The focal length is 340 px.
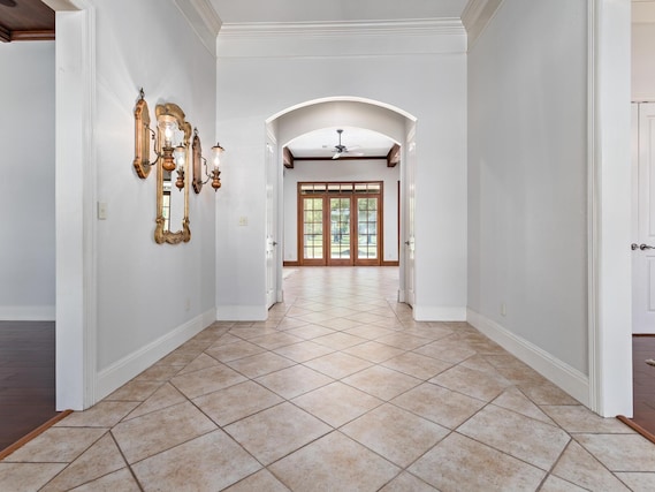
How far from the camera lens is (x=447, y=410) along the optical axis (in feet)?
6.84

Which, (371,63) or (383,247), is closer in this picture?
(371,63)

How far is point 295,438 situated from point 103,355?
4.71 ft

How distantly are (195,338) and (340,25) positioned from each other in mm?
3932

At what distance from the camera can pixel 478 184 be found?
12.6 feet

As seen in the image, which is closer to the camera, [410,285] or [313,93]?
[313,93]

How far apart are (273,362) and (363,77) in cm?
343

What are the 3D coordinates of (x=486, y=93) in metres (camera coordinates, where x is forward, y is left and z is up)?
(3.60, -1.68, 1.60)

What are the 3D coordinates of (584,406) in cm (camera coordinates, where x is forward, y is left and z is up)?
(212, -160, -100)

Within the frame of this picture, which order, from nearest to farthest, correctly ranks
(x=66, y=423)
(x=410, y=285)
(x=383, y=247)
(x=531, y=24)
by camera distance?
1. (x=66, y=423)
2. (x=531, y=24)
3. (x=410, y=285)
4. (x=383, y=247)

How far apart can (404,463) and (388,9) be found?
430 centimetres

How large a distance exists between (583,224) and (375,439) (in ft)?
6.07

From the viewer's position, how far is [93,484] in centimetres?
147

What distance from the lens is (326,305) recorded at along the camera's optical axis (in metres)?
5.40

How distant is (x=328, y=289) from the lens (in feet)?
23.0

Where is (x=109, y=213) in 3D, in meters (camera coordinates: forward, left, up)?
(2.37, 1.49, 0.22)

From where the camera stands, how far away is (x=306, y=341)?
3.53 metres

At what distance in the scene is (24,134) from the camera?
13.9ft

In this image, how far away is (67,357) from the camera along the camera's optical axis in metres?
2.12

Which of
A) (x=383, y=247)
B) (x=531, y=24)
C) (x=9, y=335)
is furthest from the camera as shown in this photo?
(x=383, y=247)

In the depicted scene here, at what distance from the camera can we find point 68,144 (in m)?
2.10

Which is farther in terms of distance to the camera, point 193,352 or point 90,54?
point 193,352

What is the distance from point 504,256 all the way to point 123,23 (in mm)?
3655
